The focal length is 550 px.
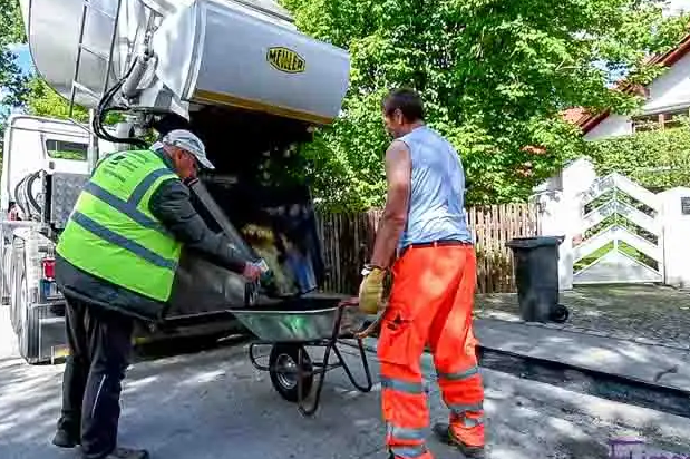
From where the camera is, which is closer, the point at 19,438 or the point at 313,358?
the point at 19,438

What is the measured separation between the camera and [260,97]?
4.07 meters

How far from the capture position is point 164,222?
2823 mm

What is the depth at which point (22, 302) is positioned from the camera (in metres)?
4.96

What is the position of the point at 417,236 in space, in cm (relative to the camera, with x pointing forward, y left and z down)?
(280, -36, 4)

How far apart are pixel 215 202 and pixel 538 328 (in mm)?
3892

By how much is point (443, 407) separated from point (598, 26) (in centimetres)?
738

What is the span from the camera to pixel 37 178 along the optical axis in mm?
6626

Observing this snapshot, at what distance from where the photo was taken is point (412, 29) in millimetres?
7870

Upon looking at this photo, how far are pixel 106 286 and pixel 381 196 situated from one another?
18.2ft

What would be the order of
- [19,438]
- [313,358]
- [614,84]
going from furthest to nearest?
[614,84], [313,358], [19,438]

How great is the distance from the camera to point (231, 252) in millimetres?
2983

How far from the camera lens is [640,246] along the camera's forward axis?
915 centimetres

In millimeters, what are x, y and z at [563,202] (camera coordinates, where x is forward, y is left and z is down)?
(8869, -3396, -427)

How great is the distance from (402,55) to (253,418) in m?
5.69

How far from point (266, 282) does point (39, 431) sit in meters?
1.88

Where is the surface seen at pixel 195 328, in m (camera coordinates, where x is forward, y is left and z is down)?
(4.50, 1.24, 0.82)

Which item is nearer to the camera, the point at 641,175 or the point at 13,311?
the point at 13,311

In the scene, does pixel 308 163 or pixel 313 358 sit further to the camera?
pixel 308 163

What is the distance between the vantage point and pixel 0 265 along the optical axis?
334 inches

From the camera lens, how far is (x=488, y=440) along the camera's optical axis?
3.28 m

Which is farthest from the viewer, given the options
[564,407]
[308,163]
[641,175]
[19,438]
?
[641,175]

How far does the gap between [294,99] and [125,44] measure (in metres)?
1.47
